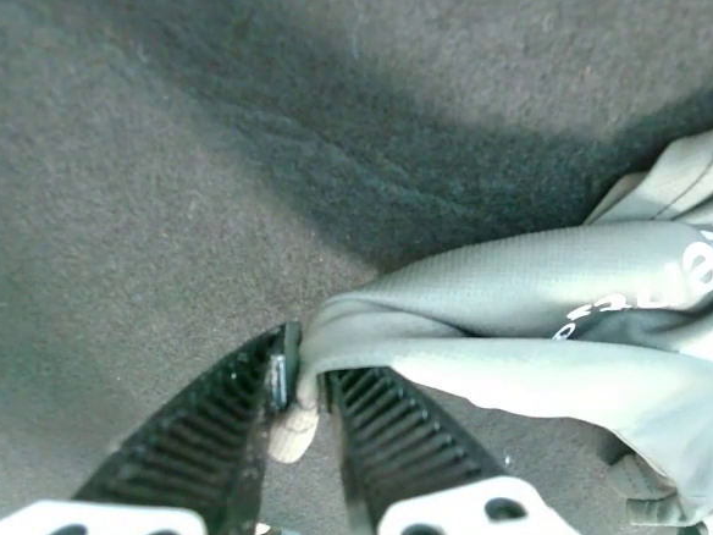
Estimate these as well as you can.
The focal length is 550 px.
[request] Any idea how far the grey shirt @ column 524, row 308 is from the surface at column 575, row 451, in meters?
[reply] About 0.118 meters.
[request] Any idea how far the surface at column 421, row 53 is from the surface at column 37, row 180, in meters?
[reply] About 0.126 meters.
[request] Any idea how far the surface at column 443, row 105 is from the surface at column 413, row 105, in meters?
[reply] About 0.009 meters.
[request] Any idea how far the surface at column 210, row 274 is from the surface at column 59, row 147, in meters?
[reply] About 0.060 meters.
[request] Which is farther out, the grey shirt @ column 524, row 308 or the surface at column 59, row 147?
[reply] The surface at column 59, row 147 is the more distant one.
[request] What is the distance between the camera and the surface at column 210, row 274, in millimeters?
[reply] It's roughly 192 millimeters from the lens.
